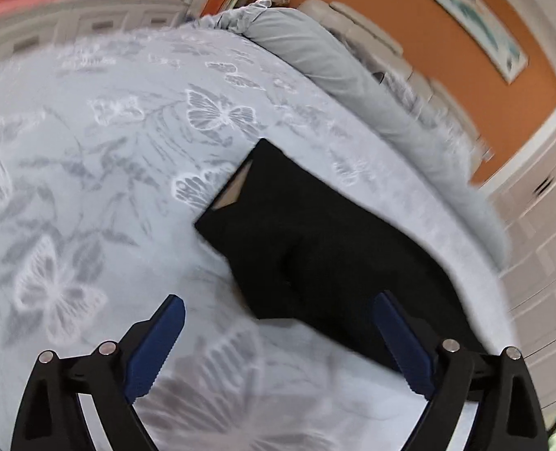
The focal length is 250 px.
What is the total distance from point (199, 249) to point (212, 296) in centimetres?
4.0

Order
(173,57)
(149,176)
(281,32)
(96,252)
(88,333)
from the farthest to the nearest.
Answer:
(281,32)
(173,57)
(149,176)
(96,252)
(88,333)

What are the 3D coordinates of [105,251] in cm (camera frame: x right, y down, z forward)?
(-12.2, 1.9, 14.7)

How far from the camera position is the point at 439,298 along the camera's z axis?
34.1 cm

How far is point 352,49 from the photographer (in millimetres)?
996

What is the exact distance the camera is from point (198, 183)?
0.762ft

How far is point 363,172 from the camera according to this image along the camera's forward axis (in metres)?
0.496

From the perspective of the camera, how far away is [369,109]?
80.7 cm

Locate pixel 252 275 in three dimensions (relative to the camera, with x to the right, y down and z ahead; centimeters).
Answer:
(-2.0, 3.9, 19.5)

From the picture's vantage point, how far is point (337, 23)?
4.119ft

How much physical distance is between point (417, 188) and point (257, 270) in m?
0.712

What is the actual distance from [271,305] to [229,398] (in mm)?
80

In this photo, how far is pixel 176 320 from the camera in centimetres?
10.0

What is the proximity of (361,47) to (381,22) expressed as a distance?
0.750 meters

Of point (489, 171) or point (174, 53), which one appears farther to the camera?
point (489, 171)

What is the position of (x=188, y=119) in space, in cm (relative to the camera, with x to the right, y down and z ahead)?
(-11.2, -13.2, 28.1)

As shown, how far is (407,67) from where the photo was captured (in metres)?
1.367

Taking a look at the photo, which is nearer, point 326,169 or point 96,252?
point 96,252

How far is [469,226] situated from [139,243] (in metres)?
1.178

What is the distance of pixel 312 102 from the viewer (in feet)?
2.008

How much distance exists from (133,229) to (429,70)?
84.37 inches

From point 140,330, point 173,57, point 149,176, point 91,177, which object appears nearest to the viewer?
point 140,330

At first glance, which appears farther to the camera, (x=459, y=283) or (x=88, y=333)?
(x=459, y=283)
